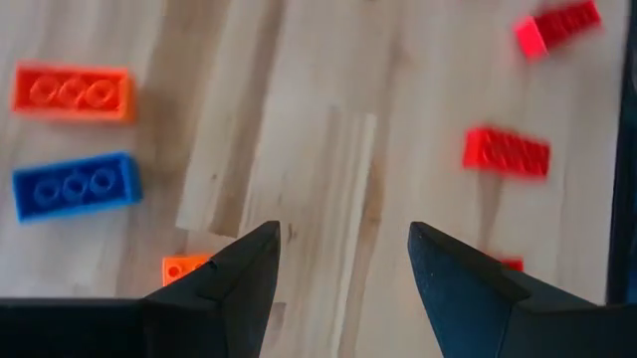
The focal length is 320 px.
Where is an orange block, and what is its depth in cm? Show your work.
Position in the image: (74, 93)
Edges: (72, 120), (75, 67)
Span in the image = sqrt((75 - 72)^2 + (120 - 67)^2) = 53 px
Real span: about 3.5 cm
Depth = focal length * real span / span in the image = 320 * 3.5 / 53 = 21.1 cm
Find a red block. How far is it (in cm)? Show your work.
Position in the image: (508, 153)
Edges: (466, 144), (549, 160)
Span in the image = sqrt((549 - 466)^2 + (160 - 144)^2) = 85 px
Real span: about 6.5 cm
Depth = focal length * real span / span in the image = 320 * 6.5 / 85 = 24.5 cm
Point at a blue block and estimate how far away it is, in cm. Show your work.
Position in the image: (90, 184)
Edges: (72, 160), (81, 213)
Span in the image = sqrt((81 - 72)^2 + (213 - 160)^2) = 54 px
Real span: about 3.4 cm
Depth = focal length * real span / span in the image = 320 * 3.4 / 54 = 20.1 cm
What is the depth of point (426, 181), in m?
0.26
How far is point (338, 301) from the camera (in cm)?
24.0
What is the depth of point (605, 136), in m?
0.29
